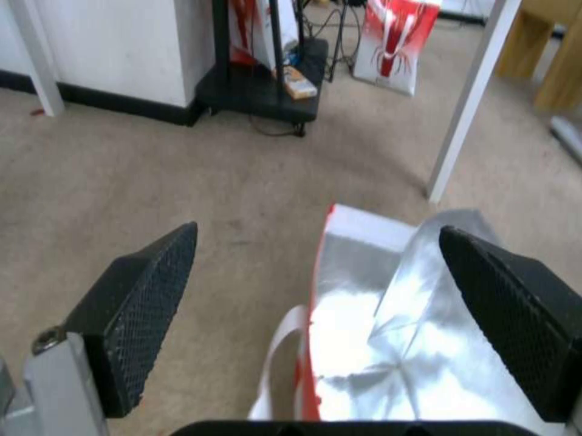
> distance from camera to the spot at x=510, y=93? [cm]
147.7 cm
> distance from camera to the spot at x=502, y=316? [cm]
8.7 cm
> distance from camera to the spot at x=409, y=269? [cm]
31.9 cm
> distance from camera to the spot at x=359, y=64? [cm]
134.7 cm
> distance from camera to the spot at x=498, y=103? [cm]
136.3 cm
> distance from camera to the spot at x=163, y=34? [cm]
83.7 cm
